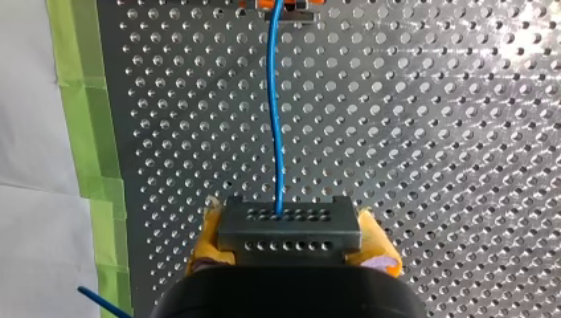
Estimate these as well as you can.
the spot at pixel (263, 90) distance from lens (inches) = 14.3
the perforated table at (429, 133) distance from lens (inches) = 14.0
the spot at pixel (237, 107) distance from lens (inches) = 14.7
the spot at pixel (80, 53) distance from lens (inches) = 14.9
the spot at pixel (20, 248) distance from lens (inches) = 18.8
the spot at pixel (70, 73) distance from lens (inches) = 15.2
